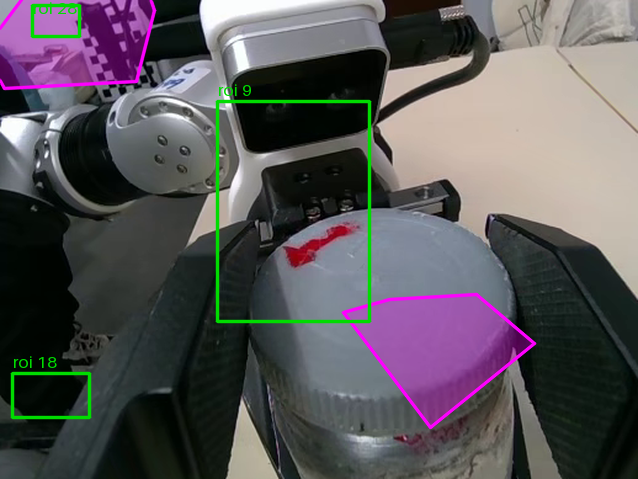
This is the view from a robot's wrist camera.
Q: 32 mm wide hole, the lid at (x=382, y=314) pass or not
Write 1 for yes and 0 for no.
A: 0
